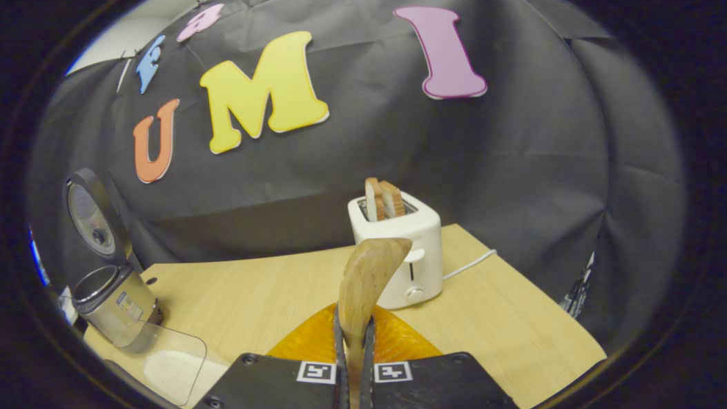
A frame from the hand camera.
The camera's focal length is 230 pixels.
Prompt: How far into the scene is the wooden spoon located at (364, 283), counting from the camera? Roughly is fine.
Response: 10 centimeters

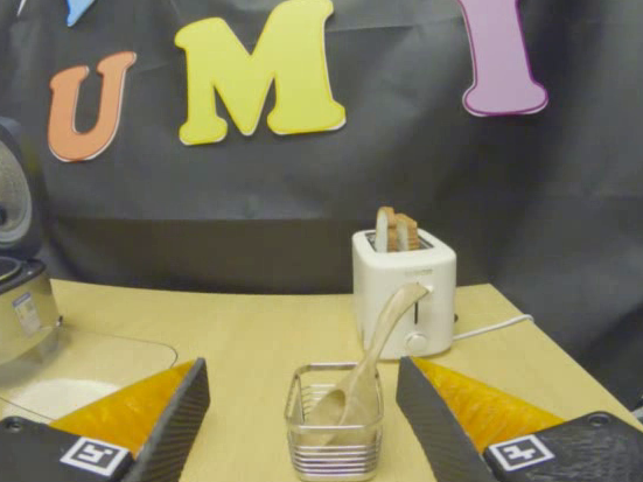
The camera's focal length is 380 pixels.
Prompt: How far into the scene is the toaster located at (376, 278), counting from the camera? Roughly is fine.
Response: 46 centimeters

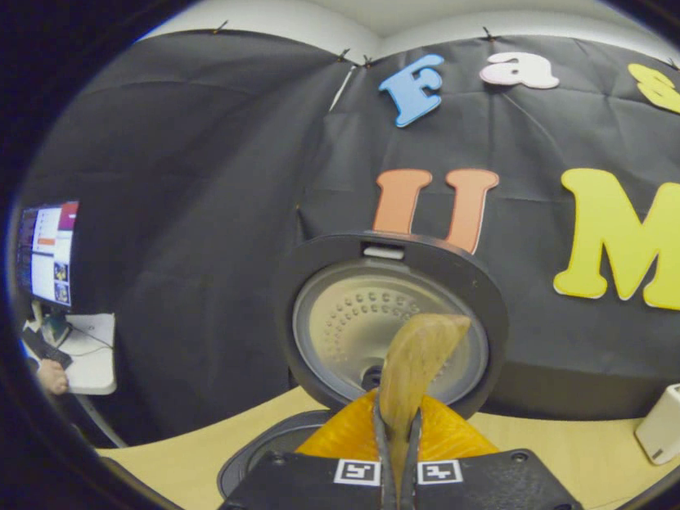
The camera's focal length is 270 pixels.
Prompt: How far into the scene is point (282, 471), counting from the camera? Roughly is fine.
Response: 6 centimeters

